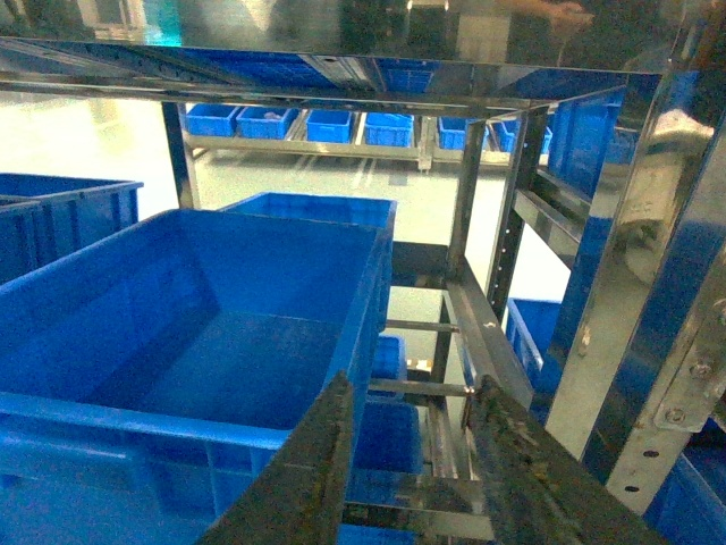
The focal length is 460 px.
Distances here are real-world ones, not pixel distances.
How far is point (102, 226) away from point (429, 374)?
2.893 ft

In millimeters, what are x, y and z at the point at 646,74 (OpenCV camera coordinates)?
(139, -105, 225)

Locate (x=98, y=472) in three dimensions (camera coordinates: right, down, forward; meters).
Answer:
(-0.153, 0.107, 0.260)

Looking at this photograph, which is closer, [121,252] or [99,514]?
[99,514]

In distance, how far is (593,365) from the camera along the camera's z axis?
1.035ft

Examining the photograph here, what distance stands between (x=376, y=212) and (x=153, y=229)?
0.552 m

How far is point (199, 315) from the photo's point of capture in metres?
0.709

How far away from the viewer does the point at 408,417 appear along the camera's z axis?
0.950 m

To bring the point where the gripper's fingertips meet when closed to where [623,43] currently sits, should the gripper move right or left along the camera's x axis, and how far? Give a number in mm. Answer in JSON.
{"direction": "right", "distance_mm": 107}

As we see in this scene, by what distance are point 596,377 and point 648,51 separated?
0.210 metres

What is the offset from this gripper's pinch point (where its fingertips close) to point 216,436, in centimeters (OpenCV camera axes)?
(-8.6, 5.5, 13.2)

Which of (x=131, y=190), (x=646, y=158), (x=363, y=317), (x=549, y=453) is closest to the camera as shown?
(x=549, y=453)

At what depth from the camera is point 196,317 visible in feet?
2.302

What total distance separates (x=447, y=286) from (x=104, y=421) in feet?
2.704

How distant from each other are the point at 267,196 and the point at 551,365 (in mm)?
854

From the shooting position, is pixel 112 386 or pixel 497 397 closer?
pixel 497 397

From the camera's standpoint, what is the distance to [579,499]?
66 millimetres

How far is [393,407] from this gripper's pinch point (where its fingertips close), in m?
0.927

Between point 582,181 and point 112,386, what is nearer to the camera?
point 112,386

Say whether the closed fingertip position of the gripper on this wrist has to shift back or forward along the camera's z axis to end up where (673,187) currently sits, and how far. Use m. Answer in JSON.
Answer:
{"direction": "forward", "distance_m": 0.142}

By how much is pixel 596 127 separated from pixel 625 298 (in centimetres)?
64.8

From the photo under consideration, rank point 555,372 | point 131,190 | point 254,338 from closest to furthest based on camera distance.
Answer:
point 555,372
point 254,338
point 131,190

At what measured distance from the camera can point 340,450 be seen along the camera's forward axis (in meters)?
0.088

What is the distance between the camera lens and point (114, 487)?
264mm

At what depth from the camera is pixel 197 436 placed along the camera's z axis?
23.5 centimetres

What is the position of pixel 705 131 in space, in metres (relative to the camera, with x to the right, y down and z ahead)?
(0.167, -0.076, 0.223)

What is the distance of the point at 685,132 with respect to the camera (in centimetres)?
22.6
